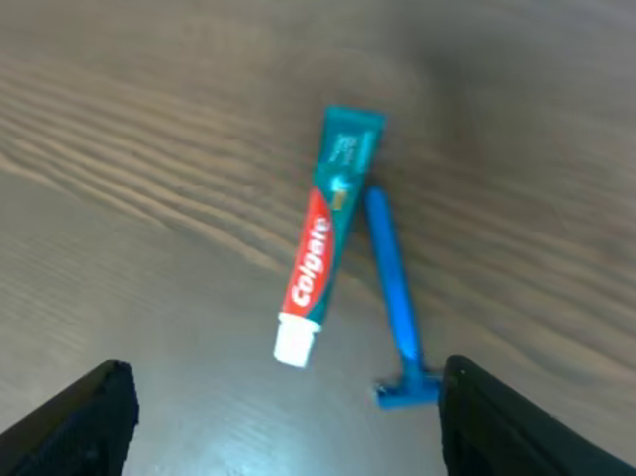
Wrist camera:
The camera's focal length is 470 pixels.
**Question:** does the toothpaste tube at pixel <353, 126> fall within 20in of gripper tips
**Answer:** yes

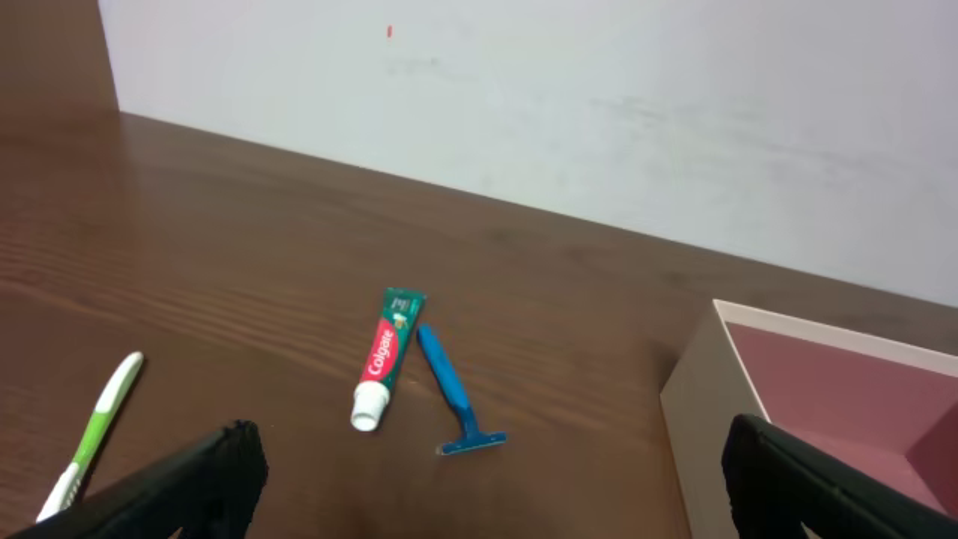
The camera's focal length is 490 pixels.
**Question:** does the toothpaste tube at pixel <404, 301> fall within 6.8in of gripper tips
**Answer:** no

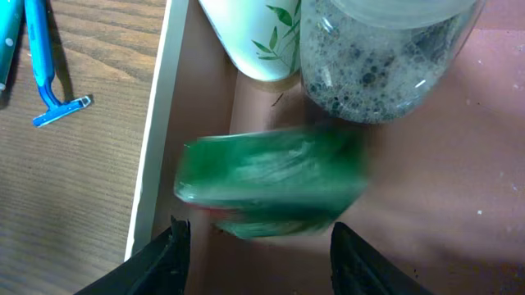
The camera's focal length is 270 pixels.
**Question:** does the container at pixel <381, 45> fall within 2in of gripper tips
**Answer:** no

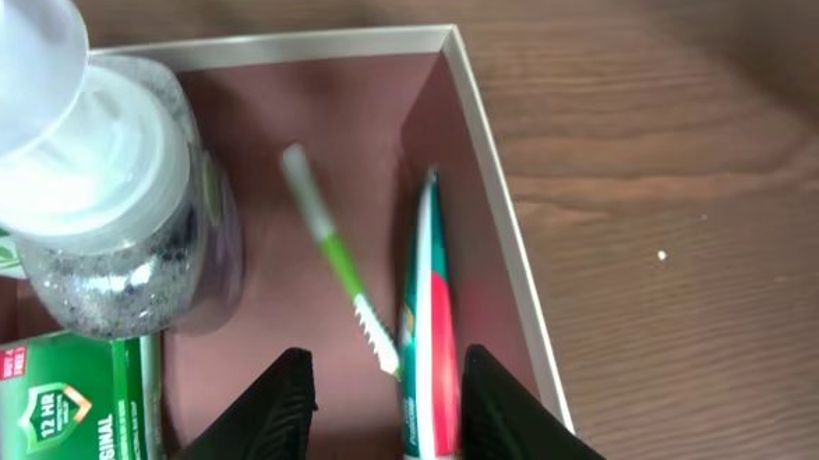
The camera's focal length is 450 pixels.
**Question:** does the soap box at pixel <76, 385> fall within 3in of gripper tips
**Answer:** no

